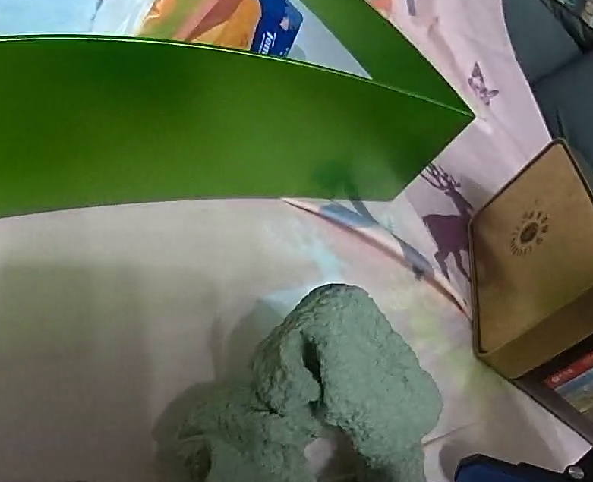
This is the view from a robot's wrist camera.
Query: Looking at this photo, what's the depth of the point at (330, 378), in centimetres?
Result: 11.6 cm
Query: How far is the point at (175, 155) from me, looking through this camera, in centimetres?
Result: 15.7 cm
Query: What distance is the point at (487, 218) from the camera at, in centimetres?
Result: 28.0 cm
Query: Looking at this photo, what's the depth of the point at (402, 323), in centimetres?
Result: 20.0 cm
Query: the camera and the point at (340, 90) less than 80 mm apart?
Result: no
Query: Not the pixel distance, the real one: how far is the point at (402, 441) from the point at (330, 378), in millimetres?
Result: 29 mm
